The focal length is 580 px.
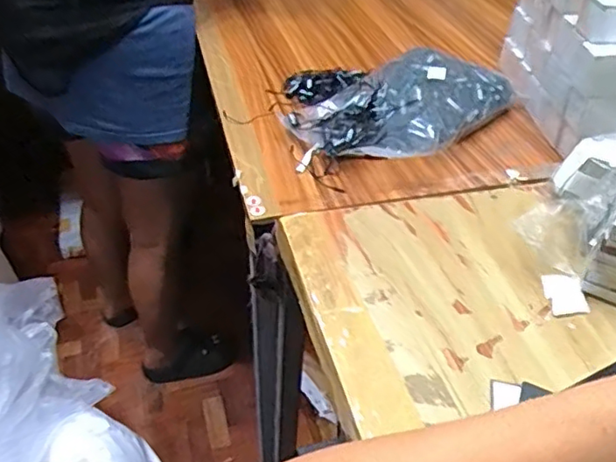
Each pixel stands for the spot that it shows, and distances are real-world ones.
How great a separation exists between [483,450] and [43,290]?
85.2 centimetres

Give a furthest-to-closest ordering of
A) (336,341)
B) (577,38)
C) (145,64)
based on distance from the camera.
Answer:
(145,64), (577,38), (336,341)

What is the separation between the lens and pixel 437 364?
42.3 centimetres

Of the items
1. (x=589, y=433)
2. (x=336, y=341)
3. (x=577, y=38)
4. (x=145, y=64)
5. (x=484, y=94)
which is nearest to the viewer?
(x=589, y=433)

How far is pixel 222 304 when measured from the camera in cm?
159.7

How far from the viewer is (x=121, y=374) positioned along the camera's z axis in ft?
4.593

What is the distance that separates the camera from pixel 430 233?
534 millimetres

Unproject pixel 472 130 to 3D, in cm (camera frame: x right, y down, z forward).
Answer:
(19.6, -11.9, 68.7)

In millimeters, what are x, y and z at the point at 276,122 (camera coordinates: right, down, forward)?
(-39, -132, 697)

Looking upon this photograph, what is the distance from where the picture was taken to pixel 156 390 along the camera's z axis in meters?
1.396

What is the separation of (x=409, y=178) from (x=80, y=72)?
0.525 meters

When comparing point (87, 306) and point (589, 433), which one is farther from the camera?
point (87, 306)

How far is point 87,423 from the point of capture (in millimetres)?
844

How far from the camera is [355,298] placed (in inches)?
18.41

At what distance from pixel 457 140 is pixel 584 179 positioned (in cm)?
16.1

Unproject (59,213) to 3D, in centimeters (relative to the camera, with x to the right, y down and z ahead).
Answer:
(-77.9, -5.6, 180.3)

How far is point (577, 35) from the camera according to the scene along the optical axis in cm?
60.8

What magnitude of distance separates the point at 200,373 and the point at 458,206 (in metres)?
1.030

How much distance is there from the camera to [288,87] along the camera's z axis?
76.6cm

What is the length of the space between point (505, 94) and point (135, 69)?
1.757 feet

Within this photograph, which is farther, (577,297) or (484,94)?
(484,94)

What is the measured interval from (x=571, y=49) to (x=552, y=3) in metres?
0.094

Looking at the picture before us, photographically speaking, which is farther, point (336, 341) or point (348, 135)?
point (348, 135)
